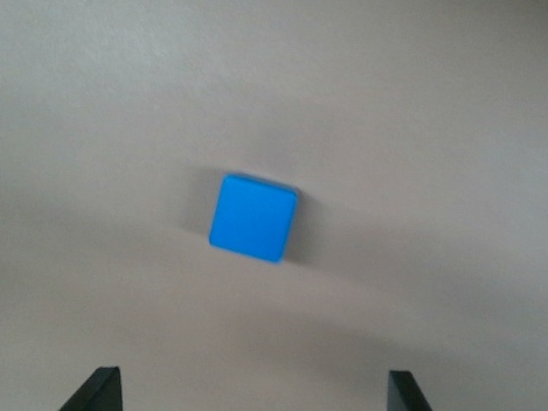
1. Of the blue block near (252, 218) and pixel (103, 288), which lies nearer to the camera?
the blue block near (252, 218)
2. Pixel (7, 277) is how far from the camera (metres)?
0.365 metres
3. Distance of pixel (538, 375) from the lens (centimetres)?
34.4 centimetres
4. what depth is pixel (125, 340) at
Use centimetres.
36.5 centimetres
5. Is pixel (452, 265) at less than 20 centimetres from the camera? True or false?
false
